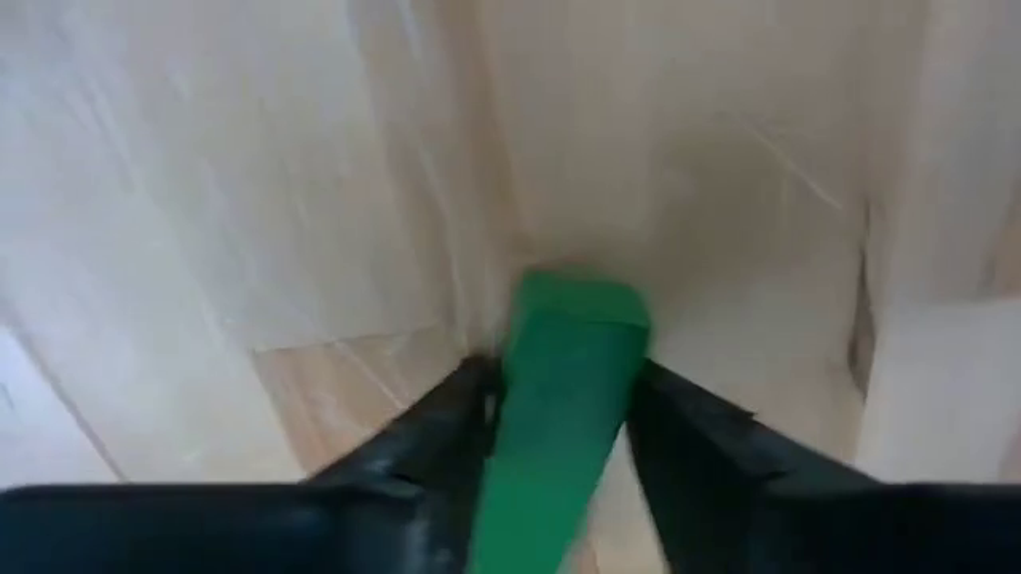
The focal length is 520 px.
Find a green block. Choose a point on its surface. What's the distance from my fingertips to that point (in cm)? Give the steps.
Where the fingertips would meet: at (562, 382), depth ≈ 11.0 cm
Green block: at (579, 321), depth ≈ 8.3 cm
Forward = object depth - fingertip depth = 8.3 - 11.0 = -2.7 cm
Right of the fingertips ≈ 0.0 cm
Down from the fingertips ≈ -1.4 cm
Total distance = sqrt(forward^2 + right^2 + down^2) = sqrt((-2.7)^2 + 0.0^2 + (-1.4)^2) = 3.0 cm
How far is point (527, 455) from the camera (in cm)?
9.7
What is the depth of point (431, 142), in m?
0.081
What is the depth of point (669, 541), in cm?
8.3
